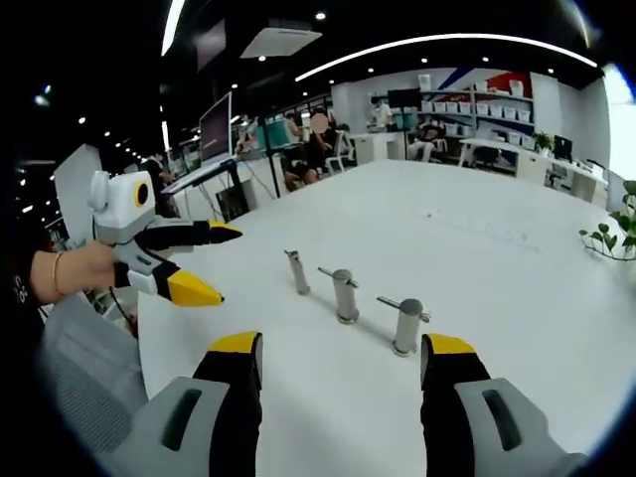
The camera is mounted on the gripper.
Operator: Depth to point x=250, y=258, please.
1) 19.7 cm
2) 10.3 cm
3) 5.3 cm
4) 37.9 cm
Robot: 4
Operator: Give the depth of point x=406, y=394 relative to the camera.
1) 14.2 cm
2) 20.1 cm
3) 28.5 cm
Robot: 1
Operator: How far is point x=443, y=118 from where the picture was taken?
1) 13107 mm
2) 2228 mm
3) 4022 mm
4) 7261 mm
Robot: 3
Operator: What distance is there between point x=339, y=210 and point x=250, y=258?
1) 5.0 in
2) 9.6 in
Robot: 2
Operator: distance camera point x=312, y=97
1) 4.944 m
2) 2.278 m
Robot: 1
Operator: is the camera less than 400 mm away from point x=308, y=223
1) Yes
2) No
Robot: 2
